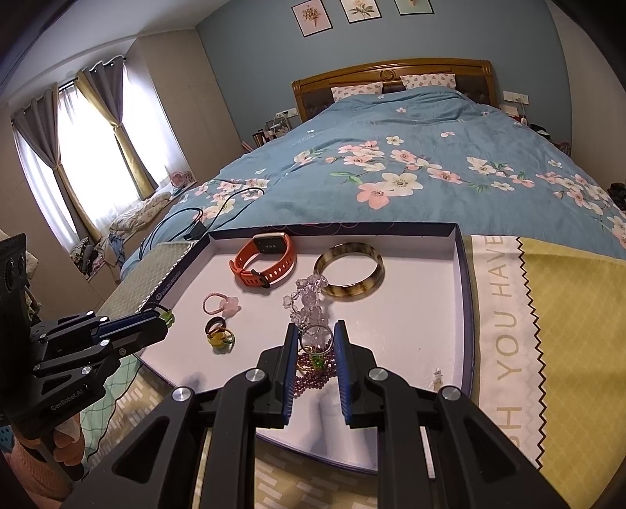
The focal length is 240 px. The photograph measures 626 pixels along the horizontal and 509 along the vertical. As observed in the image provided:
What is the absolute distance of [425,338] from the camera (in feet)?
0.48

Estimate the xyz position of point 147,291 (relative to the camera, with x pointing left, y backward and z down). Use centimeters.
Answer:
(25.6, -30.5, 3.1)

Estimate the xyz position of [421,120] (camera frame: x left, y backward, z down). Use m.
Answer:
(-0.564, -0.991, -0.792)

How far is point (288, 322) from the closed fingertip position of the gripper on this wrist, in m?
0.07

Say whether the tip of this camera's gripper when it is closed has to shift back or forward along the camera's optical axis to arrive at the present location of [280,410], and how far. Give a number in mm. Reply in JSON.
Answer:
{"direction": "back", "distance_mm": 64}

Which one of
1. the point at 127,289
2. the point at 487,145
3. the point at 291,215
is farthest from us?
the point at 487,145

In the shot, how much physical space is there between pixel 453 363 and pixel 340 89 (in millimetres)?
2155

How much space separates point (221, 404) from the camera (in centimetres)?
6.3

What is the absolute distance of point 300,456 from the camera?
0.11m

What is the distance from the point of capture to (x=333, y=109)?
62.43 inches

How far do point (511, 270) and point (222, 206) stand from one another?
2.636ft

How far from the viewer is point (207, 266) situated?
0.30 m

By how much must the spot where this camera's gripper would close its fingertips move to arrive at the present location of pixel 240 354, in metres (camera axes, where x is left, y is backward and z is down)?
(0.061, -0.052, 0.031)

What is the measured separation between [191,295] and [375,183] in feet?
1.29

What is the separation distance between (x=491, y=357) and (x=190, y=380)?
0.23 metres

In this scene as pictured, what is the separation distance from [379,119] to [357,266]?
43.24 inches

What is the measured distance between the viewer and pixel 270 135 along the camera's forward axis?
2.15 metres

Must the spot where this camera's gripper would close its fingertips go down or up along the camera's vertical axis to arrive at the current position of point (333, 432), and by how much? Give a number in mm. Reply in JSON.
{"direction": "down", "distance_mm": 60}

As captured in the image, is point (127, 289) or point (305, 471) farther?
point (127, 289)

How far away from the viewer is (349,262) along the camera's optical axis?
0.732 ft

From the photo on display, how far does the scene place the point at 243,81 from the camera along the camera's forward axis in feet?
6.39

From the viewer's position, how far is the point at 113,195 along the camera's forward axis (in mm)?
1668

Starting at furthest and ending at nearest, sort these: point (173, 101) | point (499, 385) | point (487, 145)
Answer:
point (173, 101) → point (487, 145) → point (499, 385)

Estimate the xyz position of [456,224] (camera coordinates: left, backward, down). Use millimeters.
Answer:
(-121, -177, -40)

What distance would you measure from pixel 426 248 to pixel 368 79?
2.07 metres

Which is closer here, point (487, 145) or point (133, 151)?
point (487, 145)

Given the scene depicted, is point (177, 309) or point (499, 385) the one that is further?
point (177, 309)
